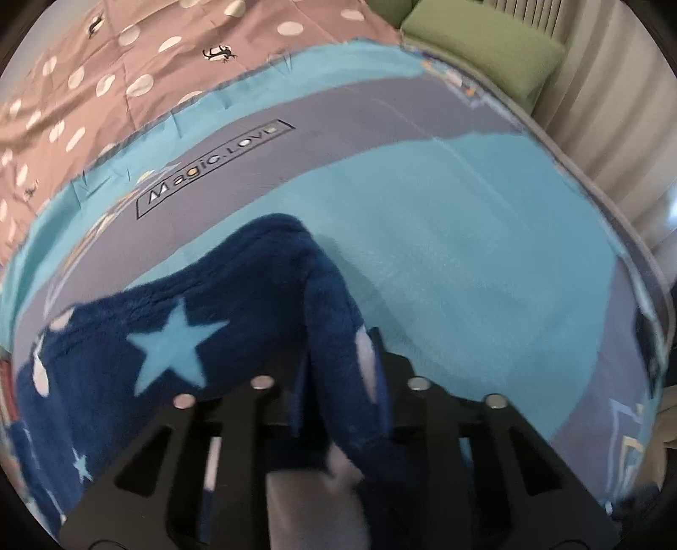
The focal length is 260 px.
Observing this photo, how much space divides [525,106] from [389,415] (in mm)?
1003

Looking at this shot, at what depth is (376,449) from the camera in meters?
0.072

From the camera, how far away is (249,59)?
16.38 inches

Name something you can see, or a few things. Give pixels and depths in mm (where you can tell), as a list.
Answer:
- dark blue fleece garment [237, 322]: 117 mm
- green cushion [487, 47]
- pink dotted sheet [106, 85]

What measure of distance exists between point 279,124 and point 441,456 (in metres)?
0.268

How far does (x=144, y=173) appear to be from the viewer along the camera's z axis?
327 mm

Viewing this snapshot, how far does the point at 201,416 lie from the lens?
60mm

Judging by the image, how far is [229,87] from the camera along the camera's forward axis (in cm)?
39.0

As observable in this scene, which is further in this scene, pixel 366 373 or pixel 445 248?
pixel 445 248

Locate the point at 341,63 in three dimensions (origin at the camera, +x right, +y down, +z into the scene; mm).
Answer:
(5, -370, 363)

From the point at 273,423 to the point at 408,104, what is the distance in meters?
0.335

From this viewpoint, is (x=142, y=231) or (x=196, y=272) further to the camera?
(x=142, y=231)

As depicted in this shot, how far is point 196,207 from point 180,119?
13.93 inches

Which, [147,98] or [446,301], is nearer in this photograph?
[446,301]

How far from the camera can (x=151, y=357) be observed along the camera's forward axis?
11.0 cm

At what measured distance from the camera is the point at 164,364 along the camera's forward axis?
0.109 metres

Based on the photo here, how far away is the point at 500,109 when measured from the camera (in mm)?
334

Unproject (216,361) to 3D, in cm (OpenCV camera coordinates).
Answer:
(-5.9, 4.5, 11.0)
